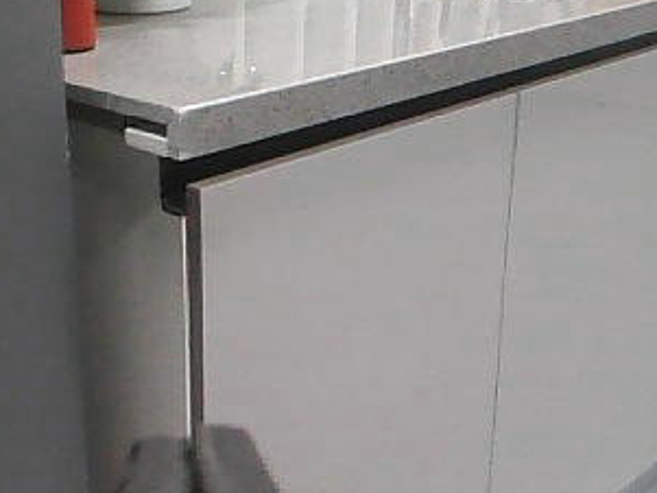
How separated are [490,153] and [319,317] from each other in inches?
11.87

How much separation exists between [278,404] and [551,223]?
19.12 inches

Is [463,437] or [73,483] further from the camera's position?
[463,437]

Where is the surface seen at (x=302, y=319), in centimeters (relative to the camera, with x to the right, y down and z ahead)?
(-2.5, 6.9, 102.1)

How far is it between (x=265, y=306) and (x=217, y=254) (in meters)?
0.083

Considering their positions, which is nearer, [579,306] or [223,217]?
[223,217]

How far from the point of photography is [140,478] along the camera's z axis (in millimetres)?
101

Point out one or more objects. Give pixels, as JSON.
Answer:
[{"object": "kitchen counter", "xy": [404, 38]}]

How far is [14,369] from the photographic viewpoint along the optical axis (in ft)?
2.642

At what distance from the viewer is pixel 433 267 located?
1171 millimetres

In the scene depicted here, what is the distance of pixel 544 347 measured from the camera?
141.0 centimetres

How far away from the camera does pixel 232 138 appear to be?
2.836 feet

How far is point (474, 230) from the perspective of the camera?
4.000ft

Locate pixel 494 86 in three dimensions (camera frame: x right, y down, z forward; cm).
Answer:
(17.9, -17.5, 120.5)

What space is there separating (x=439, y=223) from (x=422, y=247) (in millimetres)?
36

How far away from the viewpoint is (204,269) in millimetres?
911

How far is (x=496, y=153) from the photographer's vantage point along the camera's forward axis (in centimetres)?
122.0
